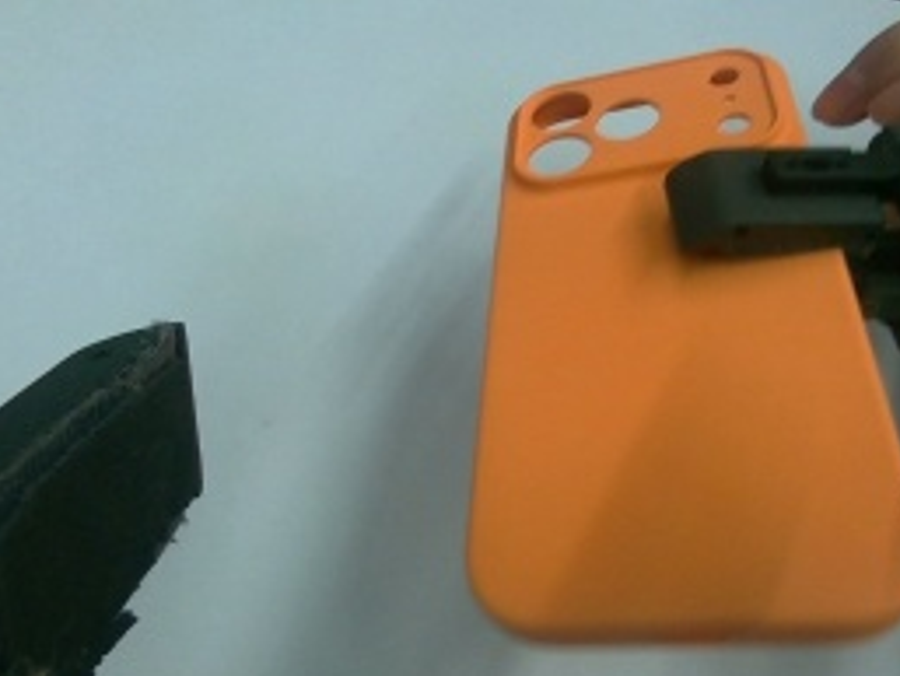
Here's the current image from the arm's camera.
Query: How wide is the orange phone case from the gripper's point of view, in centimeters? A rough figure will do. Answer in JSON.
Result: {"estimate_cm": 7}
